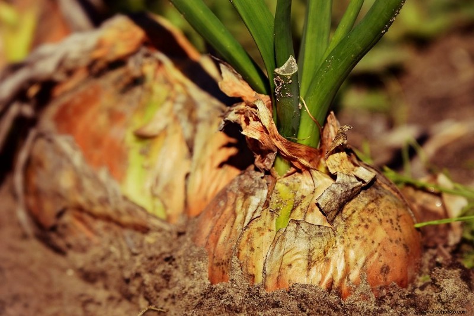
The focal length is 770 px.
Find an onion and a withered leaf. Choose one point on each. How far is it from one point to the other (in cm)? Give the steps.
Onion: at (310, 217), depth: about 29.3 cm
Withered leaf: at (339, 194), depth: about 29.1 cm
Difference across the image: about 1.4 cm
Depth difference = 29.3 - 29.1 = 0.2 cm
Total distance = sqrt(difference across the image^2 + depth difference^2) = sqrt(1.4^2 + 0.2^2) = 1.4 cm
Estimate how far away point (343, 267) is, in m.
0.289
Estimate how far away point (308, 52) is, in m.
0.306
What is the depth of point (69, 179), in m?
0.362
